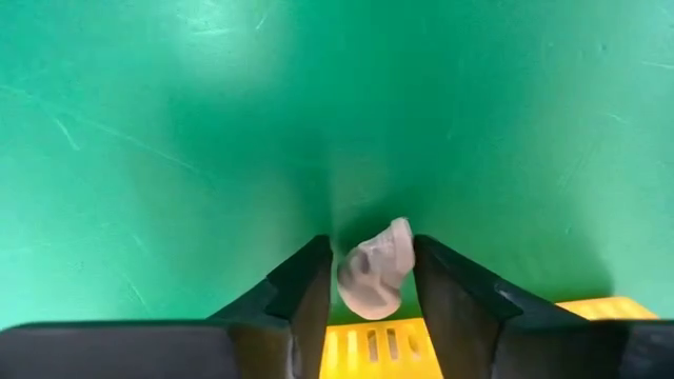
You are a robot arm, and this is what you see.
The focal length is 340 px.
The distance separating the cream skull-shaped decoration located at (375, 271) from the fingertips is 13 millimetres.
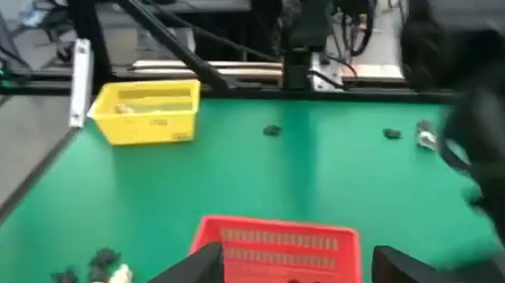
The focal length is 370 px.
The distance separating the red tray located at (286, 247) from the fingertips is 271 millimetres.
